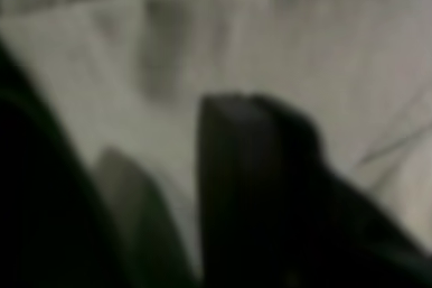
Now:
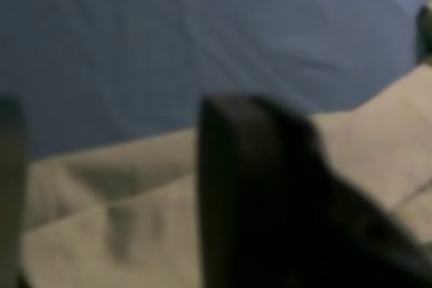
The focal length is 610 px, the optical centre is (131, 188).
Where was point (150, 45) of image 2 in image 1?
out of view
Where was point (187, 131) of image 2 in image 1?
out of view
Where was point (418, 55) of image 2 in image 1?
out of view
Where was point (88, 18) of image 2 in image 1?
out of view
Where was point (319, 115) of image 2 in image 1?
out of view
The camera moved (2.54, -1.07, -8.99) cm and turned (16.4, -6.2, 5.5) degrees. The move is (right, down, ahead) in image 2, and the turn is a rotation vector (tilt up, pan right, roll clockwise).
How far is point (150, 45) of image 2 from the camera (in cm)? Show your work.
In image 1: out of view, so can't triangulate
Depth by eye ~ 27.4 cm
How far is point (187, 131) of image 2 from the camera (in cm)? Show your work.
In image 1: out of view, so can't triangulate
Depth by eye ~ 27.7 cm
